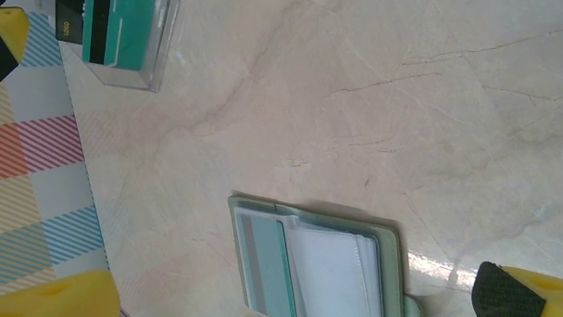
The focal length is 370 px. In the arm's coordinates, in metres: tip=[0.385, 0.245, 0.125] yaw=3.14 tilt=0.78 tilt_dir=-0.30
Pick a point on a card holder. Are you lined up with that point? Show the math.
Card holder: at (319, 273)
Going straight down, the gripper lands at: (461, 179)
Offset right in the picture ≈ -0.077 m
Offset up in the picture ≈ -0.078 m
Picture right, in the arm's axes = (cos(yaw), sin(yaw)) = (cos(3.14), sin(3.14)) = (-1.000, 0.002)
Picture up, in the arm's axes = (-sin(yaw), cos(yaw)) = (-0.002, -1.000)
Move = offset right * picture right + offset up * picture up = -0.077 * (-1.000, 0.002) + (-0.078) * (-0.002, -1.000) = (0.077, 0.078) m
Goal = tip + move = (0.385, 0.245) + (0.077, 0.078) = (0.462, 0.323) m
Distance to move = sqrt(0.077^2 + 0.078^2) = 0.110 m
Lined up (within 0.02 m)? 0.110 >= 0.02, so no
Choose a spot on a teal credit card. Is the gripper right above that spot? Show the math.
Teal credit card: at (118, 12)
Going straight down, the gripper lands at: (461, 179)
Offset right in the picture ≈ -0.288 m
Offset up in the picture ≈ 0.098 m
Picture right, in the arm's axes = (cos(yaw), sin(yaw)) = (cos(3.14), sin(3.14)) = (-1.000, 0.002)
Picture up, in the arm's axes = (-sin(yaw), cos(yaw)) = (-0.002, -1.000)
Move = offset right * picture right + offset up * picture up = -0.288 * (-1.000, 0.002) + 0.098 * (-0.002, -1.000) = (0.288, -0.099) m
Goal = tip + move = (0.385, 0.245) + (0.288, -0.099) = (0.673, 0.146) m
Distance to move = sqrt(0.288^2 + (-0.099)^2) = 0.305 m
Lined up (within 0.02 m)? 0.305 >= 0.02, so no
